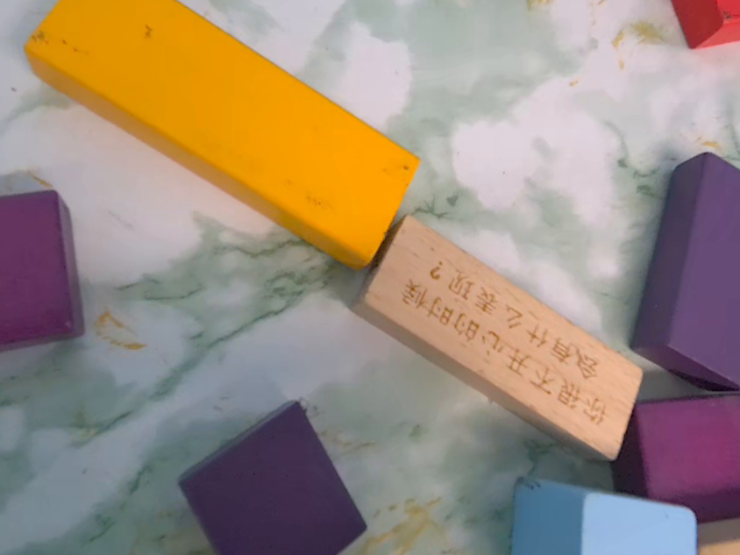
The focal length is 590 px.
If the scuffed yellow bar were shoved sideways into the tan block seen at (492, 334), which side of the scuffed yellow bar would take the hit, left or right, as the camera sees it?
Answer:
Right.
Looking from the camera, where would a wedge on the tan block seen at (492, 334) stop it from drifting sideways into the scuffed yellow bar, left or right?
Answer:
Left.
